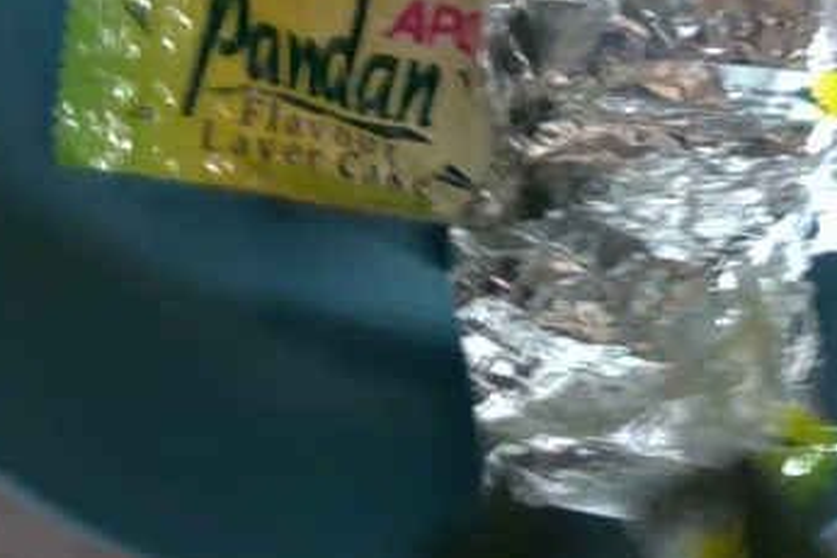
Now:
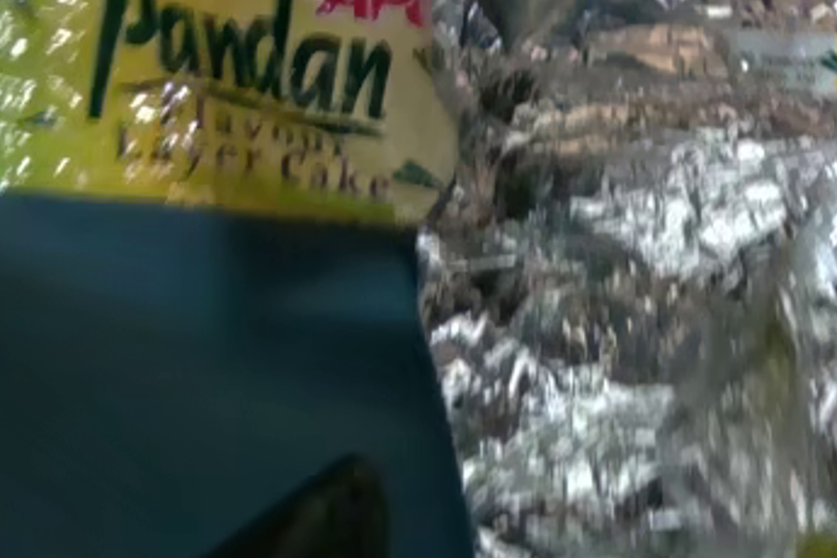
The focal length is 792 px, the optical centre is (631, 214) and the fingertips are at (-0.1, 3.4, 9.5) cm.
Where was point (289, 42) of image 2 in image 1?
[357, 60]
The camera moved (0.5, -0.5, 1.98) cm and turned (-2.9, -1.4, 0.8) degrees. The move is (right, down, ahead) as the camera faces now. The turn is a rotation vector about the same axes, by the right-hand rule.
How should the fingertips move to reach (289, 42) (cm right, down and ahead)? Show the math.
In image 1: (357, 60)
Lens distortion: small
With the camera's turn undone = (357, 60) rotated by (2.9, 1.4, -0.8) degrees = (373, 23)
Shift in x = 373 - 289 = 84 px
Pixels from centre = 373 - 631 = -258 px
Depth = (focal length * move right - pixels from centre * move ahead) / shift = (792 * 0.5 - (-258) * 1.98) / 84 = (396 - (-510.84)) / 84 = 906.84 / 84 = 10.8 cm
Right of the camera = (x - centre x) * depth / focal length = (289 - 631) * 10.8 / 792 = -4.7 cm
Down from the camera = (y - centre y) * depth / focal length = (42 - 214) * 10.8 / 792 = -2.3 cm
Offset = (right, down, depth) - fingertips = (-4.7, -2.3, 10.8) - (-0.1, 3.4, 9.5) = (-4.6, -5.7, 1.3) cm
Is that point where the fingertips would close? no
